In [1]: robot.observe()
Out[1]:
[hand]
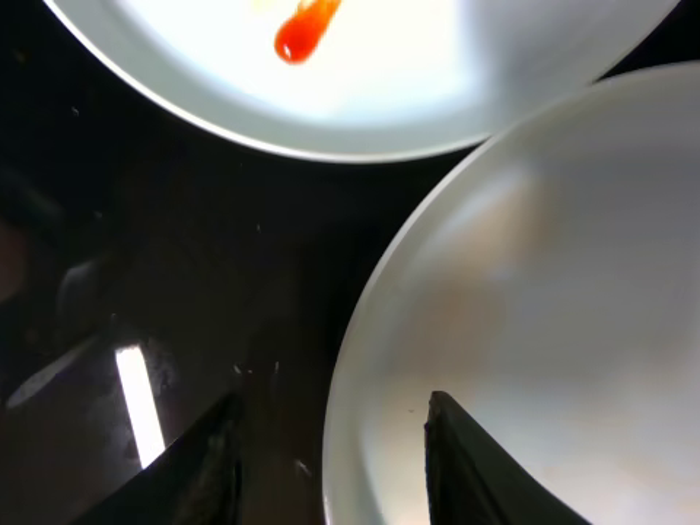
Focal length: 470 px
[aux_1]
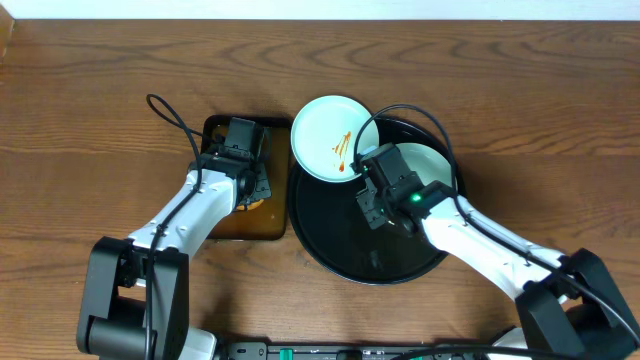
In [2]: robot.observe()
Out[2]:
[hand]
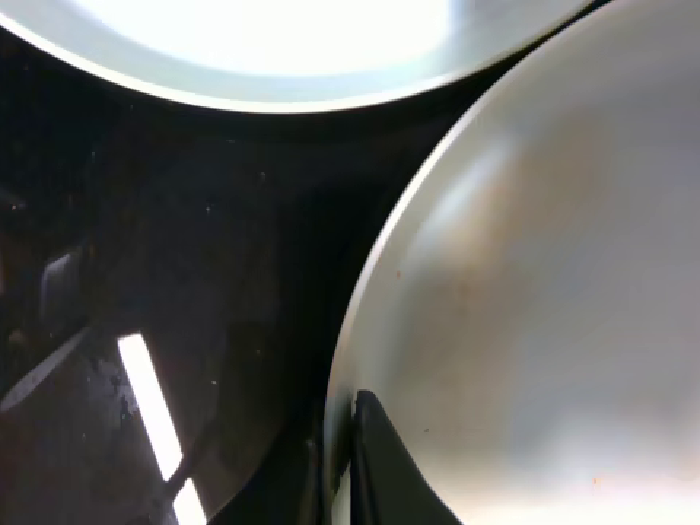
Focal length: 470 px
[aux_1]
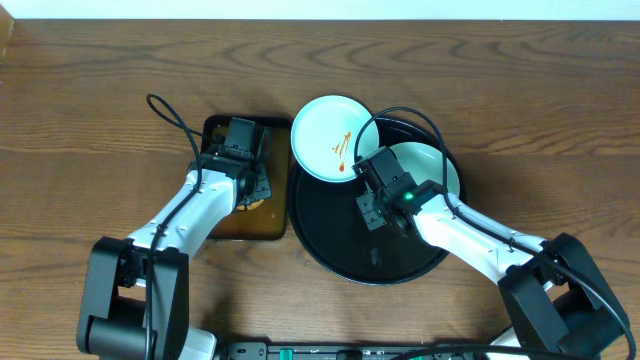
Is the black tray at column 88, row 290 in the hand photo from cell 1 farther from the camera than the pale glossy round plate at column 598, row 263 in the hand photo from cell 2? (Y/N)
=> Y
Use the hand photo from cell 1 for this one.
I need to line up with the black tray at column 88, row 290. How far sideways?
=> 7.1 cm to the left
